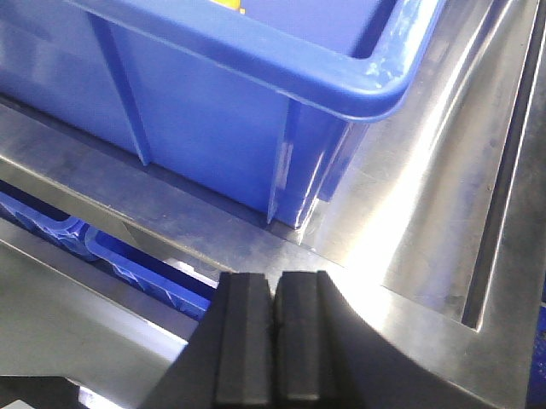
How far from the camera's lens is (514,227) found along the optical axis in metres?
0.315

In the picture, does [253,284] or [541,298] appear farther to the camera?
[541,298]

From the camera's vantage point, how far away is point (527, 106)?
1.234ft

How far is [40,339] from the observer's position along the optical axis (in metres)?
1.050

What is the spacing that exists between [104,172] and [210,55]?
0.161 m

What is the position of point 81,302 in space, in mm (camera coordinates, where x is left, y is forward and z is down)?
(493, 1103, 287)

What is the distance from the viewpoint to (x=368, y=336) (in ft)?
0.275

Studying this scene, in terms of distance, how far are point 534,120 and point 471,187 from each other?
9.1 centimetres

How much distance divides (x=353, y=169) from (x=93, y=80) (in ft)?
0.657

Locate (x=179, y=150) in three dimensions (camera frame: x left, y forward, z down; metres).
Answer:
(0.062, 0.282, -0.027)

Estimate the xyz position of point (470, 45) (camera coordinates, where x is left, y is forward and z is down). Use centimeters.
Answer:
(-20.2, 43.4, -14.9)

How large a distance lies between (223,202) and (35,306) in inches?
39.63

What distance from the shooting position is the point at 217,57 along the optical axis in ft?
0.564

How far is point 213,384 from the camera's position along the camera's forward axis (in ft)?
0.244

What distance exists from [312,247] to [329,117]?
0.128 metres

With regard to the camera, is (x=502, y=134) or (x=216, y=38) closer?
(x=216, y=38)

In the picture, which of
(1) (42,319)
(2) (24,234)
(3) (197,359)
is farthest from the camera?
(1) (42,319)

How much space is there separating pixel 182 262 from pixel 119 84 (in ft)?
0.412

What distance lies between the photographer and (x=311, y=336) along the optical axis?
0.297 ft

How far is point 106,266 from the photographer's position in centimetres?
78.1

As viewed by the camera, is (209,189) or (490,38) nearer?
(209,189)

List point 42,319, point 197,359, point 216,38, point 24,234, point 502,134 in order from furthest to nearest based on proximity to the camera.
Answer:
point 42,319, point 24,234, point 502,134, point 216,38, point 197,359

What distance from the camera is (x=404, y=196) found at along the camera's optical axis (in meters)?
0.336
